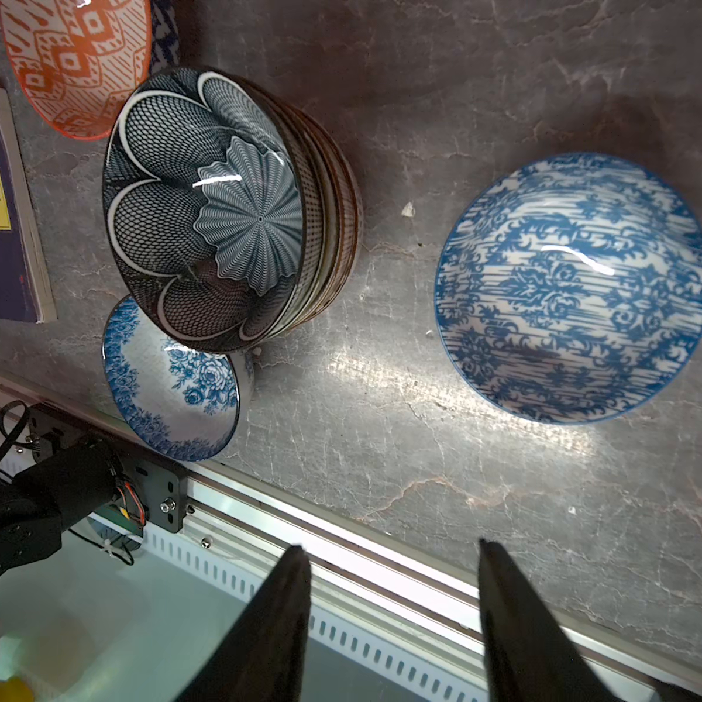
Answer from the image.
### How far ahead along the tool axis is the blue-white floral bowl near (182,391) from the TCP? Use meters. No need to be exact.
Approx. 0.21 m.

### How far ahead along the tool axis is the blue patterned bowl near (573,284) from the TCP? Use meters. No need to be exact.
Approx. 0.15 m.

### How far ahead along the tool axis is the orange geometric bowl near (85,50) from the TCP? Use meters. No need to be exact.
Approx. 0.26 m.

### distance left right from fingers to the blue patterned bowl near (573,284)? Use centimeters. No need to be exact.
Right 10 cm.

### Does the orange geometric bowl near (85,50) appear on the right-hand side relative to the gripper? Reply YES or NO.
NO.

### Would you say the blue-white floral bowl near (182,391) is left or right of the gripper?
Left.

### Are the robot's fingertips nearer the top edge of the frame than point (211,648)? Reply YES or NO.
YES.

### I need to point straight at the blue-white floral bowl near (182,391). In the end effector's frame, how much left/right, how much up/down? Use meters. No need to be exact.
Left 0.17 m and down 0.09 m.

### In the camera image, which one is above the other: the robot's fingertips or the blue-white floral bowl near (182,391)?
The blue-white floral bowl near (182,391).

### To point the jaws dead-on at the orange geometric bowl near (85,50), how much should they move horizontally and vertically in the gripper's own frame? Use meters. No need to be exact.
Left 0.21 m and up 0.14 m.

